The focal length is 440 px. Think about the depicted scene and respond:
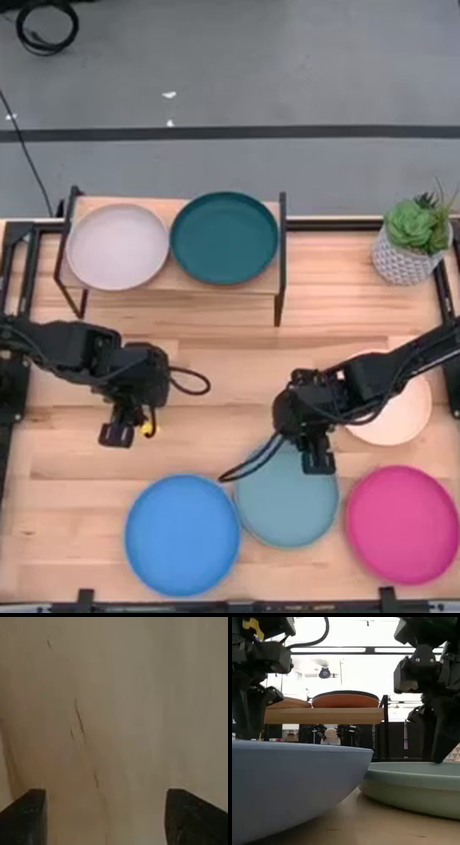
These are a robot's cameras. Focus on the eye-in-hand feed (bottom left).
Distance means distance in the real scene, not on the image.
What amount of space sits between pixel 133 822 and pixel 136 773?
1.9 centimetres

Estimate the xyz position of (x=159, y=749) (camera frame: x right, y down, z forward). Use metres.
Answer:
(0.017, 0.007, 0.174)

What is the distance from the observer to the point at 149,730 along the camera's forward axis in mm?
174

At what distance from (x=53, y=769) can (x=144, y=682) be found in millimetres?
49

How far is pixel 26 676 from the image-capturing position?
0.165 metres

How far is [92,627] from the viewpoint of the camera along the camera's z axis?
0.556 feet

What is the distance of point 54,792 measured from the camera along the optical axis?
16.7 centimetres

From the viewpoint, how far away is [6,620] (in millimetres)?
164

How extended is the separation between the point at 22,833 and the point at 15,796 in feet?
0.294

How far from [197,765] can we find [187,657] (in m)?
0.043

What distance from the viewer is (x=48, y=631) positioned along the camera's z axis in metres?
0.167

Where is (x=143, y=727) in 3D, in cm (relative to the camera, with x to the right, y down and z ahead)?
(1.1, -0.1, 17.3)

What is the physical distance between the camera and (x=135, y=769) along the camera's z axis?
6.80 inches

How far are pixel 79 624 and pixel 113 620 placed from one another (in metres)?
0.013

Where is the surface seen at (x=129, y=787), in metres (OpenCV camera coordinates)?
(0.006, 0.022, 0.172)

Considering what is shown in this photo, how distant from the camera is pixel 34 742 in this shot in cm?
16.6

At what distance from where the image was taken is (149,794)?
17.4cm

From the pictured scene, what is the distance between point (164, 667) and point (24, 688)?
5.5cm
